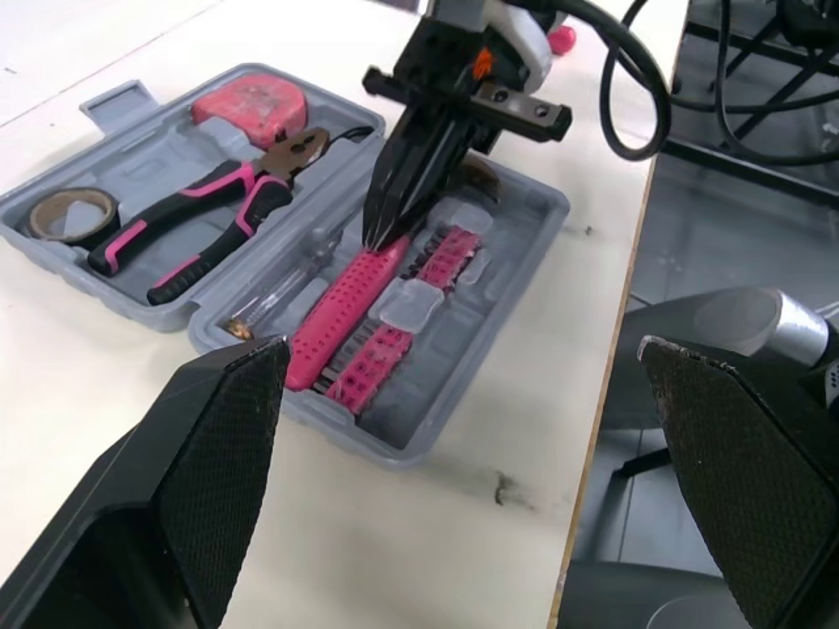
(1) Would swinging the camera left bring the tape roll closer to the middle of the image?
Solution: Yes.
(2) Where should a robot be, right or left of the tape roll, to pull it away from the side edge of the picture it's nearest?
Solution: Right.
